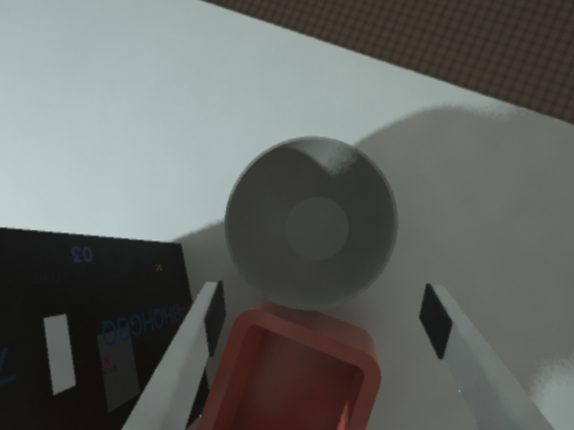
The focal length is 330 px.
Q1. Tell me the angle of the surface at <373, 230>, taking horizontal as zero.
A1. 52°

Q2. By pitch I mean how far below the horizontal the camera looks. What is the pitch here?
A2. 76°

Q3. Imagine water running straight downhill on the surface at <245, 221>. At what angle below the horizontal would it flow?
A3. 67°

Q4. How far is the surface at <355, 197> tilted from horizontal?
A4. 44°

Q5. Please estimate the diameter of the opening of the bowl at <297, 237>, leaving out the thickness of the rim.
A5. 10.3 centimetres

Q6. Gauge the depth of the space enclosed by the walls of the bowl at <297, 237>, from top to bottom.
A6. 4.8 centimetres

